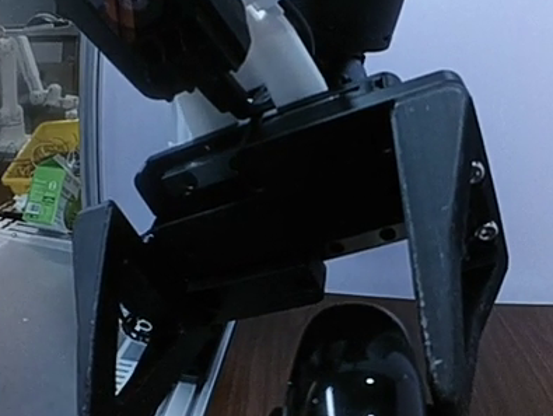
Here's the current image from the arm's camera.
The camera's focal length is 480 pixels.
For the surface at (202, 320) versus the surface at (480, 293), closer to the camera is the surface at (480, 293).
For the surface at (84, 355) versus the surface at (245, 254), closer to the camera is the surface at (84, 355).
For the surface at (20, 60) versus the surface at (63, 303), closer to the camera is the surface at (63, 303).
